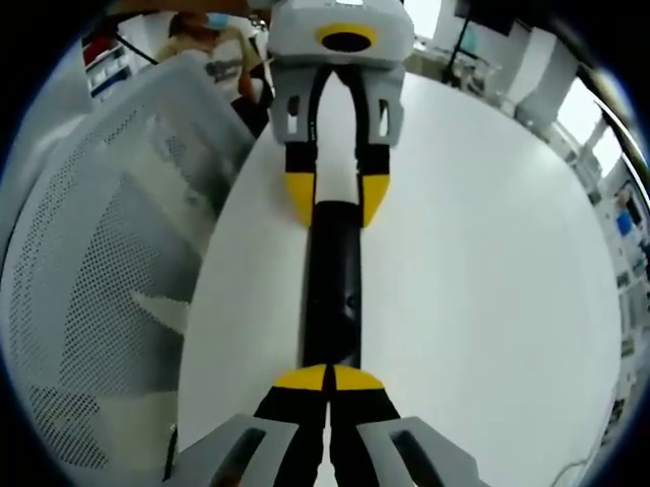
Please tell me the depth of the surface at (277, 83) as seen from the camera. Give it in m.

0.107

What's the depth of the surface at (253, 398) in this frame? Give it in m.

0.126

Compute the norm of the vector from the surface at (253, 398) to the surface at (410, 199). Give it in m.

0.225

